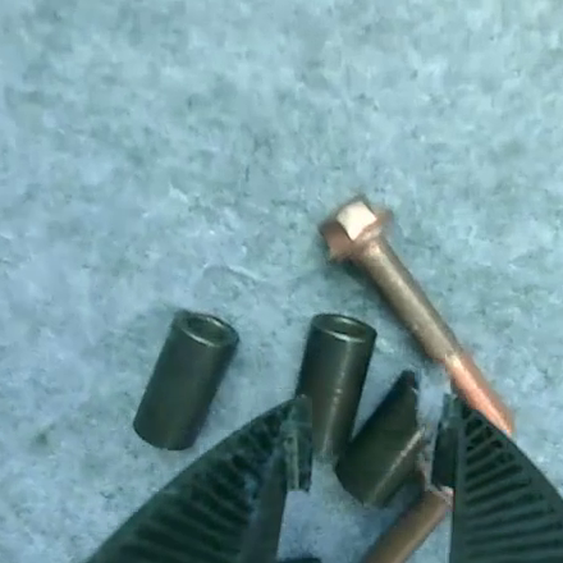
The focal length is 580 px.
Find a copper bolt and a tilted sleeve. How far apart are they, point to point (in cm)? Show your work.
Copper bolt: at (390, 554), depth ≈ 16.4 cm
Tilted sleeve: at (384, 458), depth ≈ 15.1 cm
Difference in the image plane ≈ 3.0 cm
Depth difference = 16.4 - 15.1 = 1.3 cm
Straight-line distance = sqrt(difference in the image plane^2 + depth difference^2) = sqrt(3.0^2 + 1.3^2) = 3.3 cm
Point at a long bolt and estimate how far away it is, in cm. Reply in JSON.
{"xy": [419, 314], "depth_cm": 14.7}
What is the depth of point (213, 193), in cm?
15.3
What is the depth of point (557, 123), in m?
0.142
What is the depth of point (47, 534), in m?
0.182
